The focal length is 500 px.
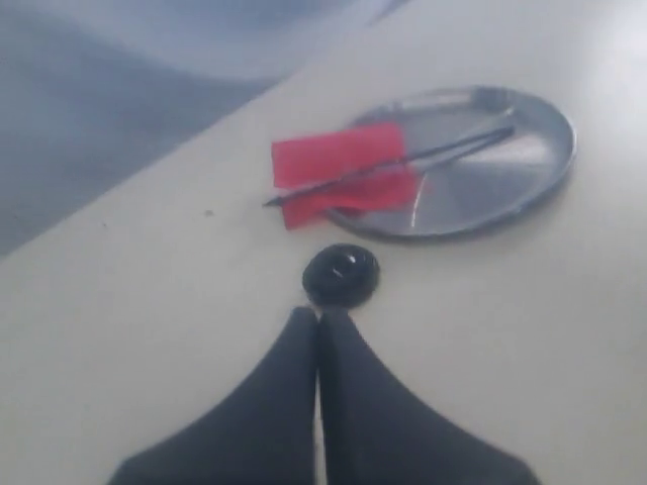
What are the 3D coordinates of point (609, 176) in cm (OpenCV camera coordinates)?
(25.5, -3.9, 44.6)

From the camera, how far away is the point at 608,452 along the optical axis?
274 millimetres

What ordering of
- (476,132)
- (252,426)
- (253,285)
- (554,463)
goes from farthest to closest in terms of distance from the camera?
(476,132)
(253,285)
(554,463)
(252,426)

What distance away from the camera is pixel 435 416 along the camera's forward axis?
0.226 feet

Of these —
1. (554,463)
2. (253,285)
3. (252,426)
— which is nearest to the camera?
(252,426)

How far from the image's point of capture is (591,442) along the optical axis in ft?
0.919

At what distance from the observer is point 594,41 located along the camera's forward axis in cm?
65.4

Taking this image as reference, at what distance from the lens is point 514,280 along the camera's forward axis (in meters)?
0.383

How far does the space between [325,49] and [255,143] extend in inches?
13.04

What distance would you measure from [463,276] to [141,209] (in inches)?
16.39

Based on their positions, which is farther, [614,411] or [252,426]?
[614,411]

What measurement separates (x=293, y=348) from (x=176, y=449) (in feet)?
0.113

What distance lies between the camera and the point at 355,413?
6.9 cm

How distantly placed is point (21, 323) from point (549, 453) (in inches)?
19.20

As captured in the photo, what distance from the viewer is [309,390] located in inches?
3.07

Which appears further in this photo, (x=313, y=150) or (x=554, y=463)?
(x=313, y=150)

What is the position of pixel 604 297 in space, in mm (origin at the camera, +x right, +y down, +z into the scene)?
(197, 54, 351)

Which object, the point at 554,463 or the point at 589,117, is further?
the point at 589,117

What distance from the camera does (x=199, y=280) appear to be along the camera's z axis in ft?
1.594

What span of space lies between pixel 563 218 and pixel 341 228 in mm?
197

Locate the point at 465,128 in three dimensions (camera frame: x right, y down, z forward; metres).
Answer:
(0.163, -0.104, 0.565)

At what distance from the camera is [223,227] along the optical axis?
54.7 cm

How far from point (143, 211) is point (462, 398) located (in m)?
0.455
